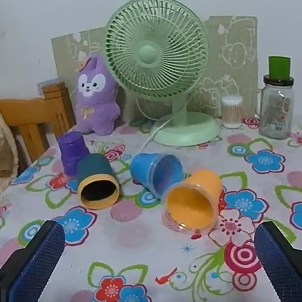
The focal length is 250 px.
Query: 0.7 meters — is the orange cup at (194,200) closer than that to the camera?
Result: yes
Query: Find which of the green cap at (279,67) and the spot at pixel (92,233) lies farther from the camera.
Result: the green cap at (279,67)
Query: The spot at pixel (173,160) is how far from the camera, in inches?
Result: 16.1 inches
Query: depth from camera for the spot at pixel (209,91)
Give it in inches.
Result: 25.7 inches
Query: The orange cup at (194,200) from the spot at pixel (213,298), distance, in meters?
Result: 0.155 meters
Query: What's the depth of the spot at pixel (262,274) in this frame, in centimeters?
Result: 24.1 centimeters
